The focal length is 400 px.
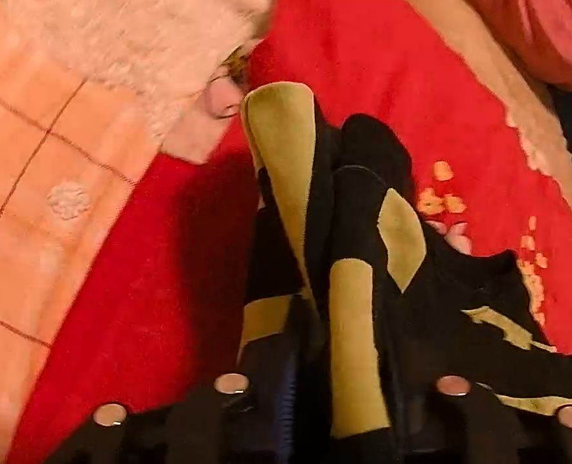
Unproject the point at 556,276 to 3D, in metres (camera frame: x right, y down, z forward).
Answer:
(0.322, 0.058, 0.400)

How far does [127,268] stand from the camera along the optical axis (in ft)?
0.503

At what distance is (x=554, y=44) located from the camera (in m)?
0.521

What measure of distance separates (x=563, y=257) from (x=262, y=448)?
1.665ft

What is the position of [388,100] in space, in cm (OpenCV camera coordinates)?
(7.2, -9.4, 26.7)

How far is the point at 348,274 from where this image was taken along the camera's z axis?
0.103 meters

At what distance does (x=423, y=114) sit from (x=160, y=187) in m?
0.221

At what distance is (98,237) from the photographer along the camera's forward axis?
0.499 feet

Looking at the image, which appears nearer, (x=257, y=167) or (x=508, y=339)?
(x=257, y=167)

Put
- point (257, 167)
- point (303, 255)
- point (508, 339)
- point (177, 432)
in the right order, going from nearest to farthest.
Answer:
point (177, 432) < point (303, 255) < point (257, 167) < point (508, 339)

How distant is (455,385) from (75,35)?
0.209 meters

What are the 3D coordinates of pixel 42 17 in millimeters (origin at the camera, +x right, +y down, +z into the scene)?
(-126, -103, 150)

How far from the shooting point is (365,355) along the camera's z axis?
8.6 centimetres

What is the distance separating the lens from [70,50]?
0.518 feet

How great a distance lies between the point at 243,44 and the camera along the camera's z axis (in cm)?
21.6

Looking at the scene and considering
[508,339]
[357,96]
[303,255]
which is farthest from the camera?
[508,339]

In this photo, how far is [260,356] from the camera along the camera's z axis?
0.091m

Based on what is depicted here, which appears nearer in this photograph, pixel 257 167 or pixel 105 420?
pixel 105 420

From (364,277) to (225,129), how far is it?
0.405ft

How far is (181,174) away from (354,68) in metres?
0.136

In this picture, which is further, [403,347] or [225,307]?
[225,307]

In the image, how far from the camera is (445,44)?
0.355 metres

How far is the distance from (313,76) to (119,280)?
0.480 feet
